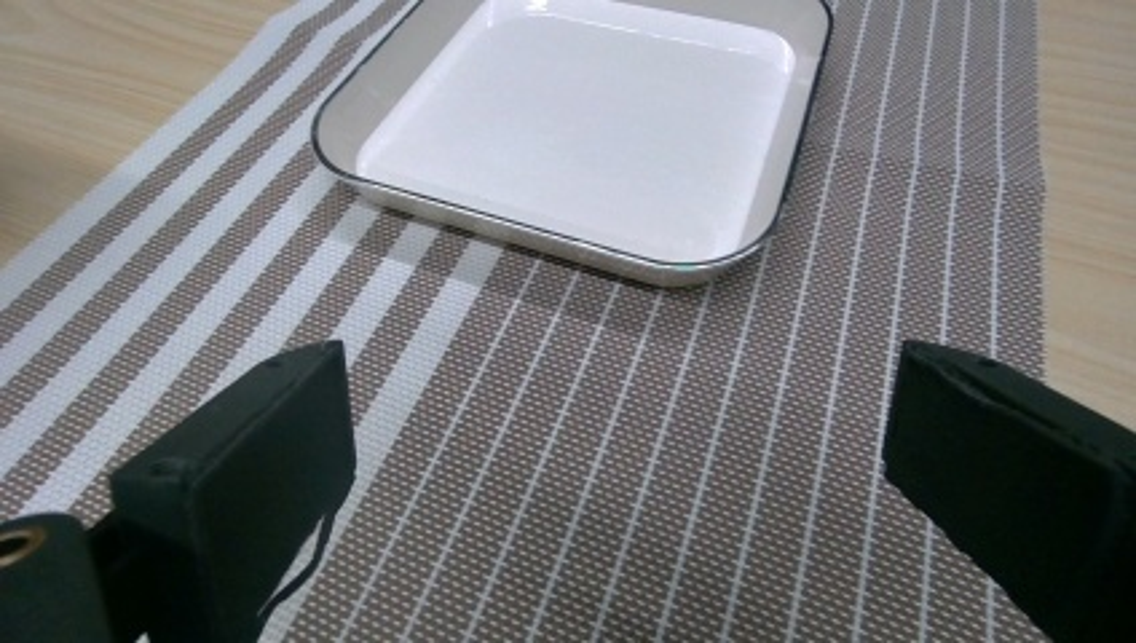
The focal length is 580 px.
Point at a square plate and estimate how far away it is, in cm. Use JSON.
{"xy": [574, 127], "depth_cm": 20.9}
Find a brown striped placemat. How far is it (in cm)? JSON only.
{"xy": [620, 488], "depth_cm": 14.0}
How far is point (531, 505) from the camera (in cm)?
13.9
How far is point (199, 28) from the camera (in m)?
0.26
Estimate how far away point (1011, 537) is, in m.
0.07
